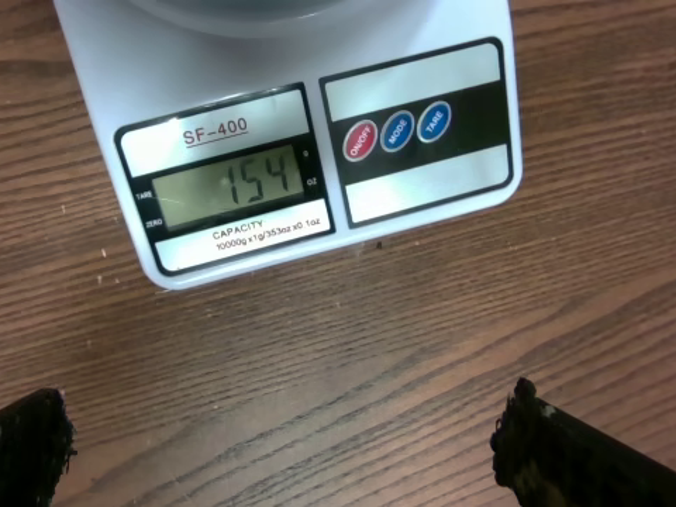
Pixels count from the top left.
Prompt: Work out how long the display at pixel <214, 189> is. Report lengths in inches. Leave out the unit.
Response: 2.0

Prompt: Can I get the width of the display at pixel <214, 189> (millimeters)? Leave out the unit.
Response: 18

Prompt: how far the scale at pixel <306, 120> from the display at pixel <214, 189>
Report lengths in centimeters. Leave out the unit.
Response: 4.1

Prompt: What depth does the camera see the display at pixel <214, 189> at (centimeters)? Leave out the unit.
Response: 16.5

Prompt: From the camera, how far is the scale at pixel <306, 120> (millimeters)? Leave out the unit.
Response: 162

